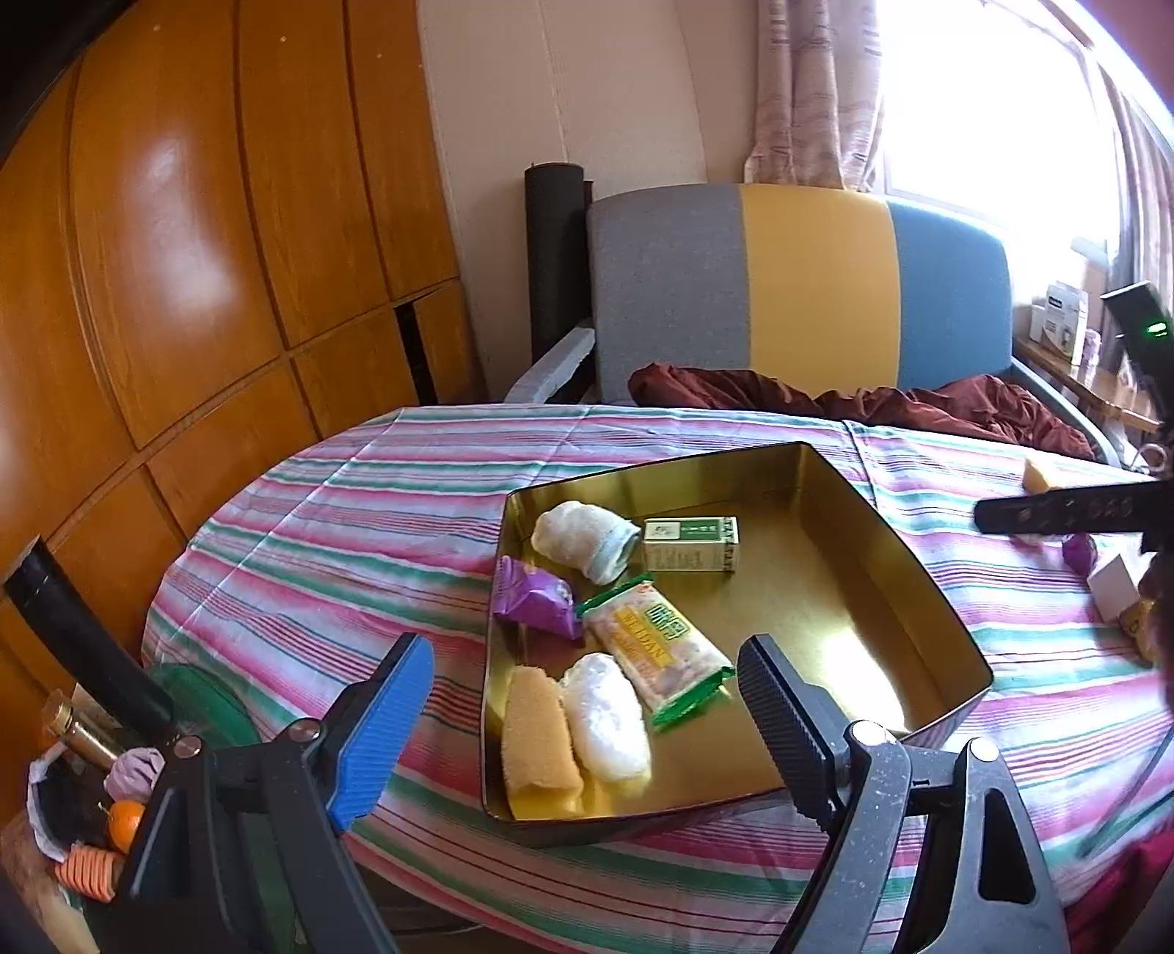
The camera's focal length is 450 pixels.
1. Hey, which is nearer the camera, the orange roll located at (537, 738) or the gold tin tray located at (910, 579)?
It looks like the orange roll is nearer.
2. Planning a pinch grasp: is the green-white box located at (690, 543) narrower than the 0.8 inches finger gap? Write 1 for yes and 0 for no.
0
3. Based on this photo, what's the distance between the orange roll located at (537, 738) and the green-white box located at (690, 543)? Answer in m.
That's roughly 0.19 metres.
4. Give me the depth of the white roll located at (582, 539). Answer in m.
About 0.33 metres.
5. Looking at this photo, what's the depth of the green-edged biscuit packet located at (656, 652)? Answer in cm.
The camera is 25 centimetres from the green-edged biscuit packet located at (656, 652).
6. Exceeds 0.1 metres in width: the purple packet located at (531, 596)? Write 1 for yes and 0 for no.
0
